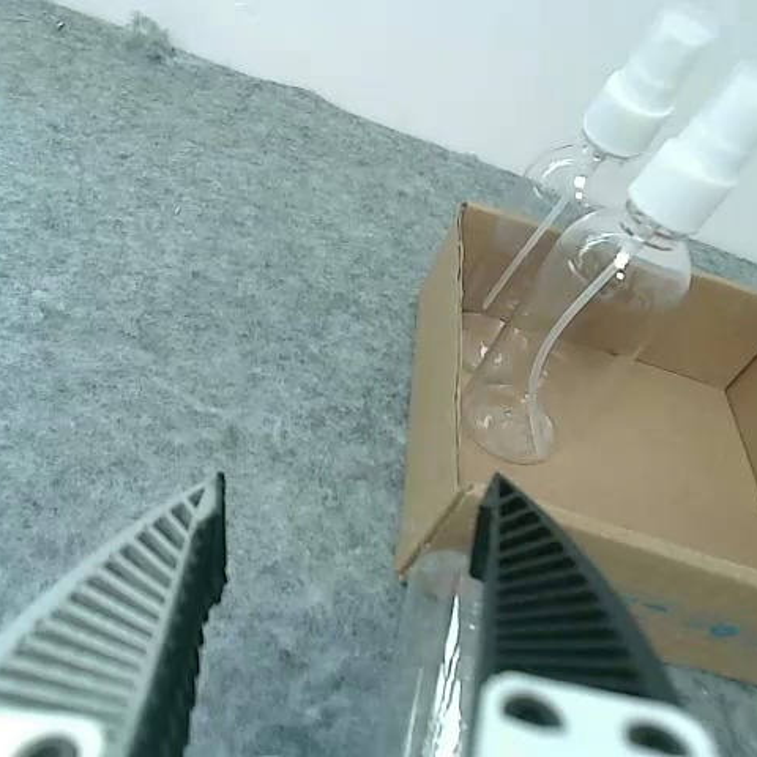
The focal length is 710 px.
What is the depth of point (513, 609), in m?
0.10
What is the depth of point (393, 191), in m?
0.41
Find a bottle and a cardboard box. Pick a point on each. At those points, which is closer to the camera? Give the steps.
Bottle: pixel (617, 272), depth: about 22.3 cm
Cardboard box: pixel (683, 492), depth: about 29.4 cm
Comparison: 22.3 < 29.4
Closer to the camera: bottle
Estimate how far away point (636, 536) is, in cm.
18.9
